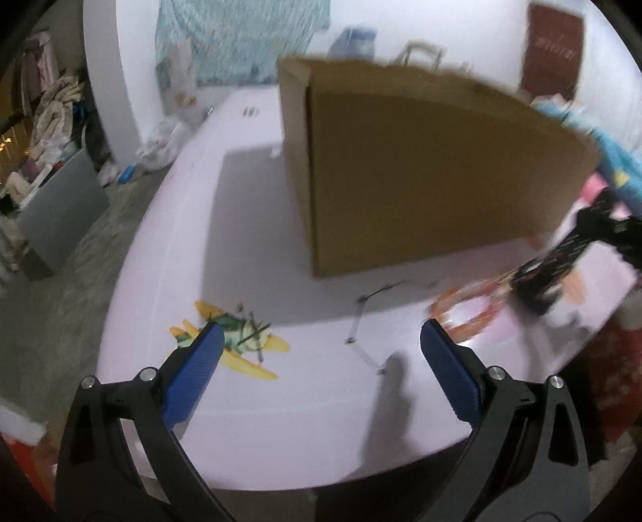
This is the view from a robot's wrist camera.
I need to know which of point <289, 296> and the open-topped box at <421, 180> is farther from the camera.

Point <289, 296>.

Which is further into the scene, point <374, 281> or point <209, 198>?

Point <209, 198>.

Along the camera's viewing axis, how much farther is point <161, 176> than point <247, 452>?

~106.3 centimetres.

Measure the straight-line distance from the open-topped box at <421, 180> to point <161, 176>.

~149.4 centimetres.

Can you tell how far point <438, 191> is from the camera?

~11.4 centimetres.

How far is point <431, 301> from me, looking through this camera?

~14.4 centimetres.

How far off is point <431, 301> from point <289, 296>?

~8.9 centimetres.

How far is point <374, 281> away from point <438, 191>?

~6.9 centimetres.

